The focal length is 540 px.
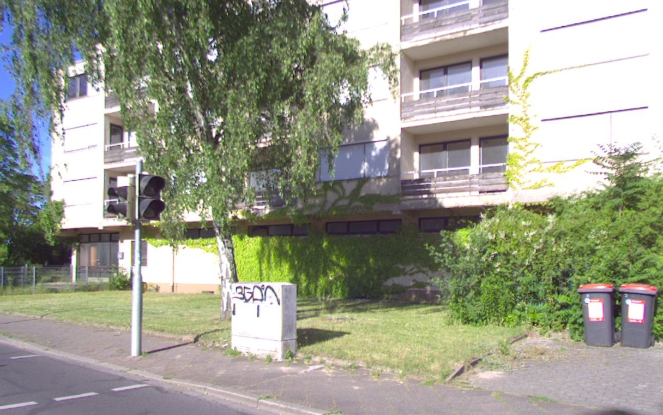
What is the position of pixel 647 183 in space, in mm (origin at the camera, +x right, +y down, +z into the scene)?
(6133, -447, 10476)

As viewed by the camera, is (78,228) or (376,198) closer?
(376,198)

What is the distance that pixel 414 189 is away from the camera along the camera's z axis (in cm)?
1930

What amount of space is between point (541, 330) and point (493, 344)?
234cm

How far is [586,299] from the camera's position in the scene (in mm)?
9339

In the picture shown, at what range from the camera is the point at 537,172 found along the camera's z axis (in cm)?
1711

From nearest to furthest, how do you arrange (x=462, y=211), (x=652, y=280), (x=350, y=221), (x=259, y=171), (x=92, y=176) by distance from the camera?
1. (x=652, y=280)
2. (x=259, y=171)
3. (x=462, y=211)
4. (x=350, y=221)
5. (x=92, y=176)

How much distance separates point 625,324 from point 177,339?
8229mm

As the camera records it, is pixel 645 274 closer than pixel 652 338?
No

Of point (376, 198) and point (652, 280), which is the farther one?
point (376, 198)

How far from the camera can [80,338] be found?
37.5 ft

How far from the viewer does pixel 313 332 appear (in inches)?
410

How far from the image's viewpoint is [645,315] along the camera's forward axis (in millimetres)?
8915

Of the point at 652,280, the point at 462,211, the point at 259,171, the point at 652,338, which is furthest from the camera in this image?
the point at 462,211

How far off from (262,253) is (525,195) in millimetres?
11723

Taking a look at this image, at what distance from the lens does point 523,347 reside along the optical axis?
28.7 ft

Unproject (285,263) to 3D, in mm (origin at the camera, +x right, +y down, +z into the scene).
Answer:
(-1983, 2350, 23445)

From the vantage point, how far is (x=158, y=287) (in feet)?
90.3

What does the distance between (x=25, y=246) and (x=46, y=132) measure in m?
57.5

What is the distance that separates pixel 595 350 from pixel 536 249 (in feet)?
7.86

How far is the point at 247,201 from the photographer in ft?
34.4

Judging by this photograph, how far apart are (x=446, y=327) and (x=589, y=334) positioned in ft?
9.76

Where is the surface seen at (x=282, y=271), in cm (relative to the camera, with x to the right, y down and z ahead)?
(-212, 271, 2347)
